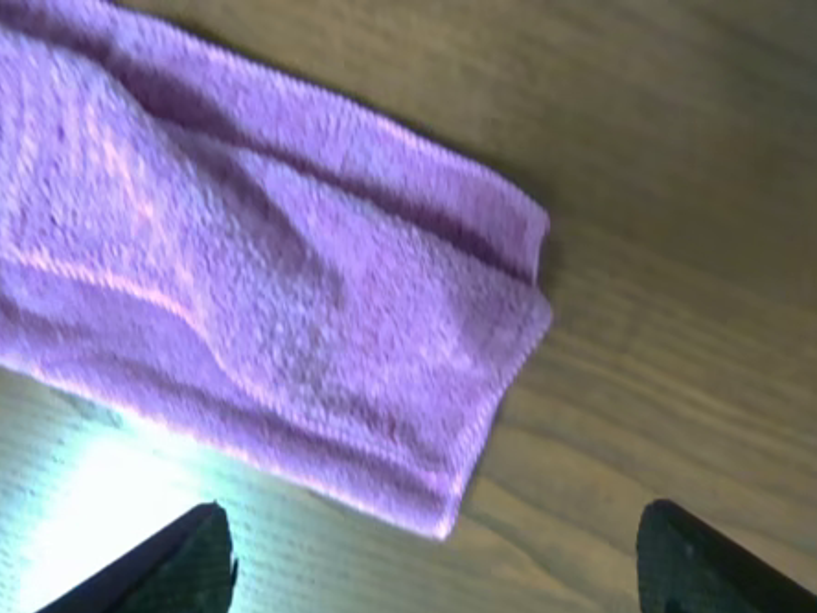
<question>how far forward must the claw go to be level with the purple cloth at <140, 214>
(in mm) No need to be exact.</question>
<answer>111</answer>
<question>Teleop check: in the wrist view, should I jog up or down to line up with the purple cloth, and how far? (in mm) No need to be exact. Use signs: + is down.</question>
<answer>-26</answer>
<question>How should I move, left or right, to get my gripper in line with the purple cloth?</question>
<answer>left</answer>
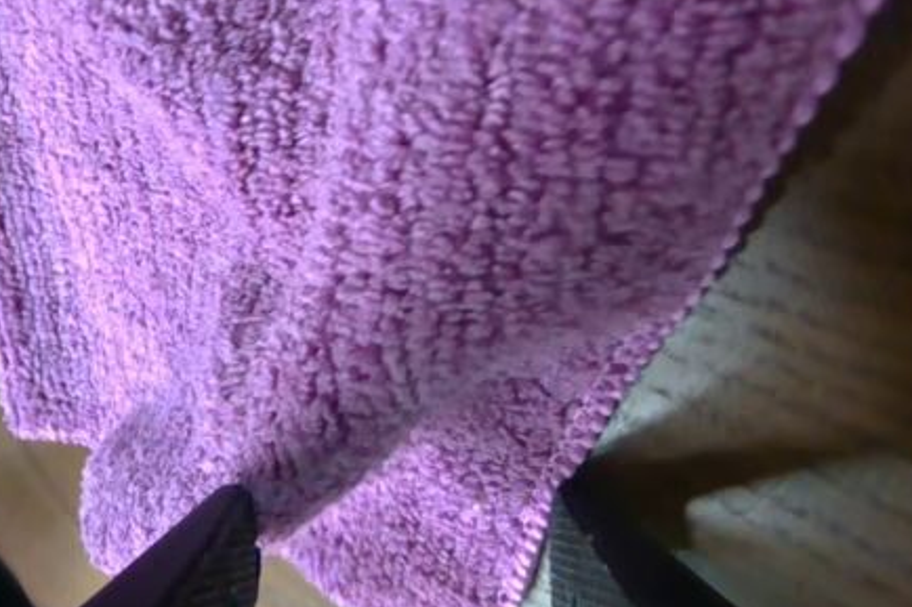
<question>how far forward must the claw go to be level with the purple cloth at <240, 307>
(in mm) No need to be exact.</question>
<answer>32</answer>
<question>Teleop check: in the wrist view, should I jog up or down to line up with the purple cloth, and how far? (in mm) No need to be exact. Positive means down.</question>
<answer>-19</answer>
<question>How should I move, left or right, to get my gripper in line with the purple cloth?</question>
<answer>left</answer>
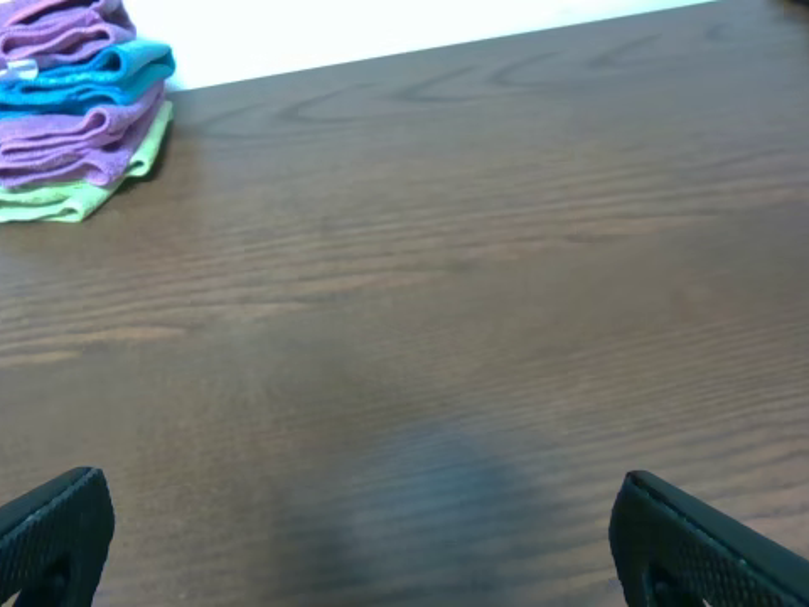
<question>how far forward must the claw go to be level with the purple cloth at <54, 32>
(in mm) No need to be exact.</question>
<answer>362</answer>
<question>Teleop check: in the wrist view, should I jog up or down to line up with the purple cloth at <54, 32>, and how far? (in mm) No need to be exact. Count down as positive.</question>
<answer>-76</answer>
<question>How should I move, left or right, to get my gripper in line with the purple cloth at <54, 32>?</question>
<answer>left</answer>
